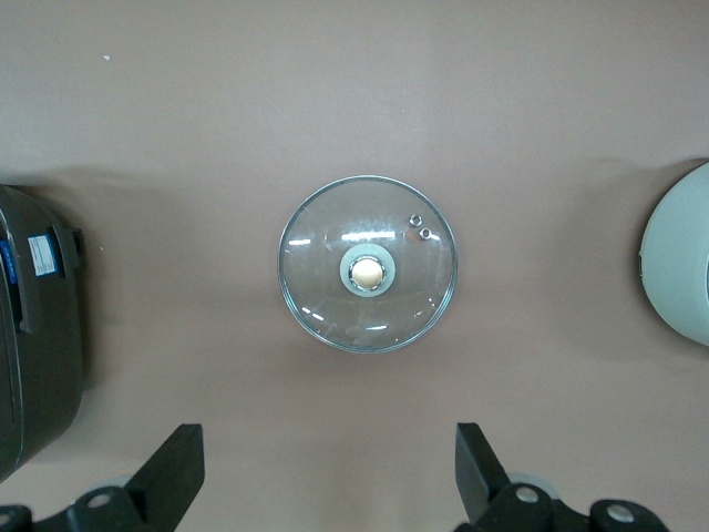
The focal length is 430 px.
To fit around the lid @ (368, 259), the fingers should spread 23.6cm.
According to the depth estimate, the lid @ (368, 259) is 51.8cm from the camera.
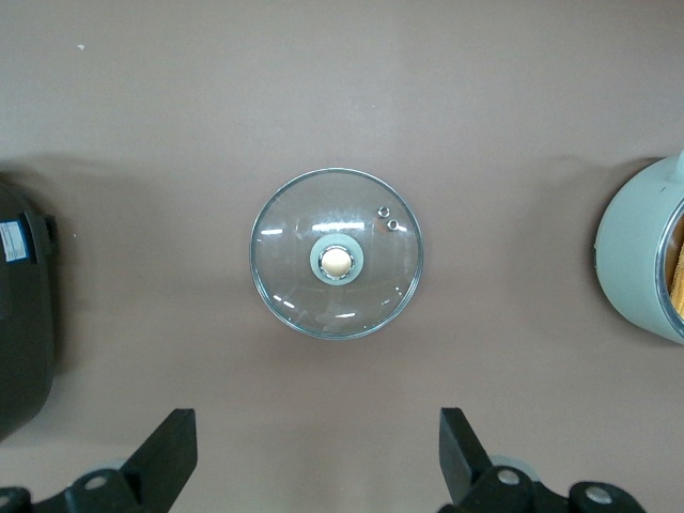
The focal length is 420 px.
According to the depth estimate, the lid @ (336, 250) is 51.6cm from the camera.
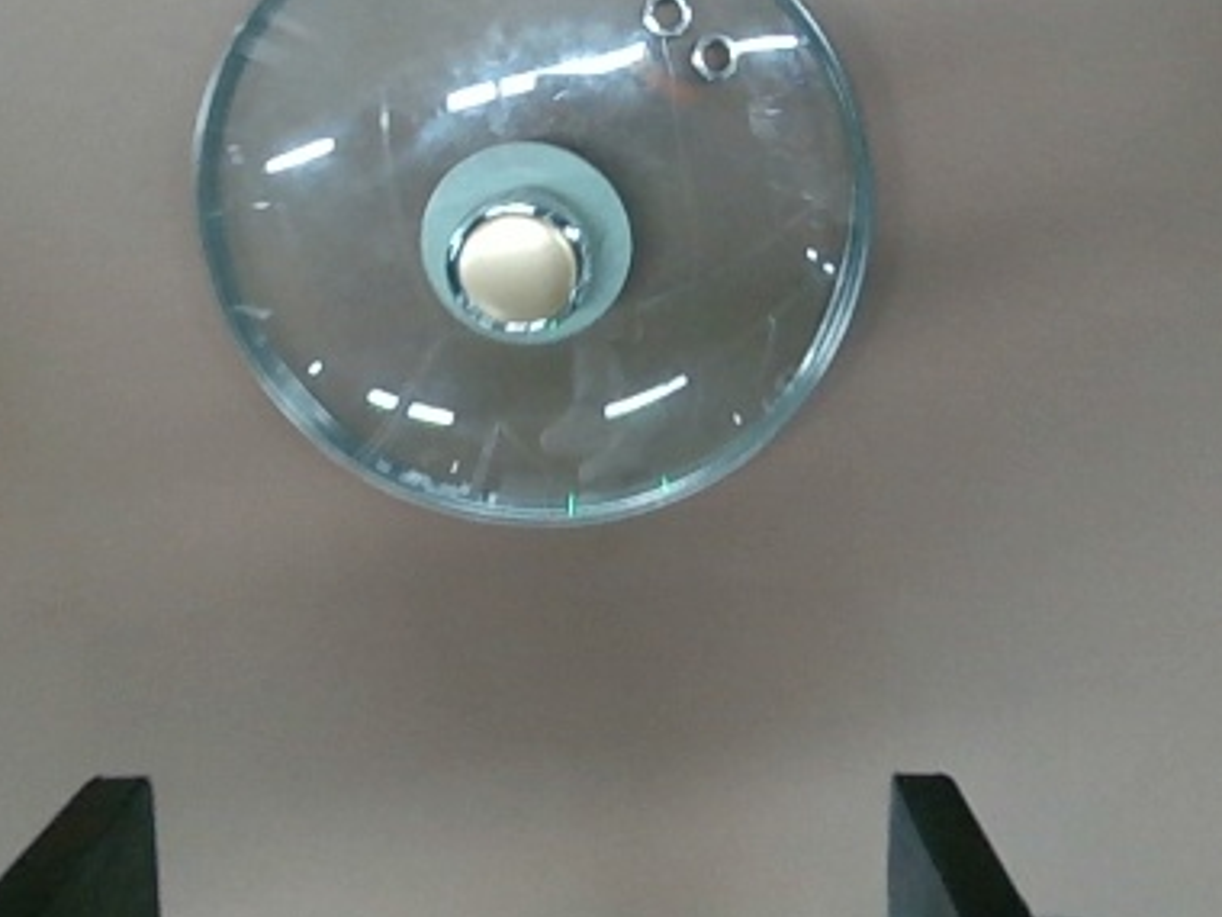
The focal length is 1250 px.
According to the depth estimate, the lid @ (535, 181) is 40.7cm from the camera.
